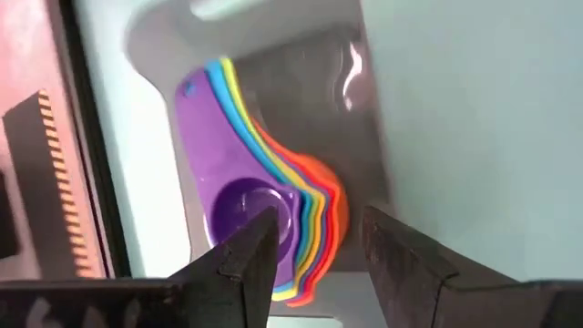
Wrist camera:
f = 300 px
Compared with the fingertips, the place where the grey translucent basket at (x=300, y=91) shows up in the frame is higher.
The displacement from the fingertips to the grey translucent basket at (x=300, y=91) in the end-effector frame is 6 millimetres left, 33 millimetres up and 126 millimetres forward.
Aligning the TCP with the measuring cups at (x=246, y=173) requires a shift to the left.
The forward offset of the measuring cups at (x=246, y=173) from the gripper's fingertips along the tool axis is 43 millimetres.
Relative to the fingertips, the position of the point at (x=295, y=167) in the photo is higher.
